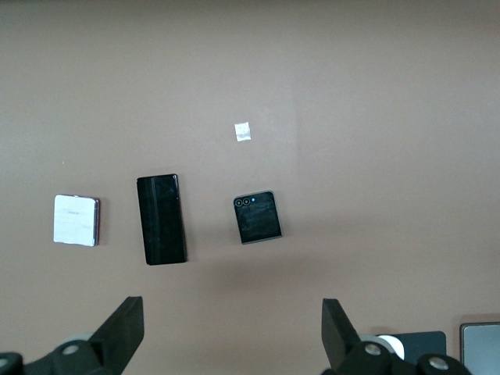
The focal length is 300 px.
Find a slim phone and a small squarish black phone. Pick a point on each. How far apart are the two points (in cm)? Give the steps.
Slim phone: pixel (164, 237), depth ≈ 52.5 cm
Small squarish black phone: pixel (255, 211), depth ≈ 51.7 cm
Difference in the image plane ≈ 16.5 cm
Depth difference = 52.5 - 51.7 = 0.8 cm
Distance = √(difference in the image plane² + depth difference²) = √(16.5² + 0.8²) = 16.5 cm
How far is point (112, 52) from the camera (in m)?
0.511
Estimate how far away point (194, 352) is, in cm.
54.9
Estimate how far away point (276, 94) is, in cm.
51.0
